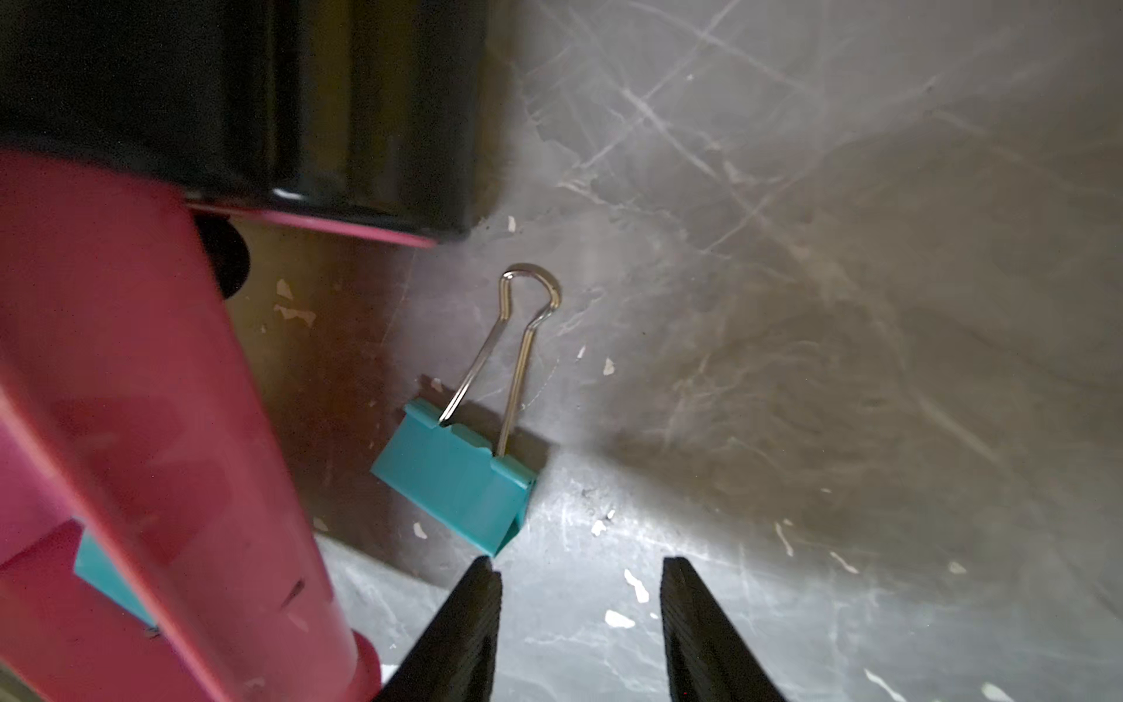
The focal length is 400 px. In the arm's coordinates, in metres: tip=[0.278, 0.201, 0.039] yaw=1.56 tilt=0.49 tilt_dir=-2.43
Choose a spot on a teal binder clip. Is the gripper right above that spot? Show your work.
Teal binder clip: at (438, 464)
Spot straight below the gripper: (609, 511)
Offset right in the image: about -0.054 m
Offset up in the image: about 0.011 m
Image right, in the arm's axes = (cos(yaw), sin(yaw)) = (cos(1.56), sin(1.56)) = (0.011, 1.000)
Image up, in the arm's axes = (-sin(yaw), cos(yaw)) = (-1.000, 0.011)
Move = offset right * image right + offset up * image up = -0.054 * (0.011, 1.000) + 0.011 * (-1.000, 0.011) = (-0.012, -0.054) m
Target = tip + move = (0.278, 0.201) + (-0.012, -0.054) = (0.266, 0.147) m
Length of the move = sqrt((-0.012)^2 + (-0.054)^2) = 0.055 m
Lined up (within 0.02 m)? 0.055 >= 0.02, so no
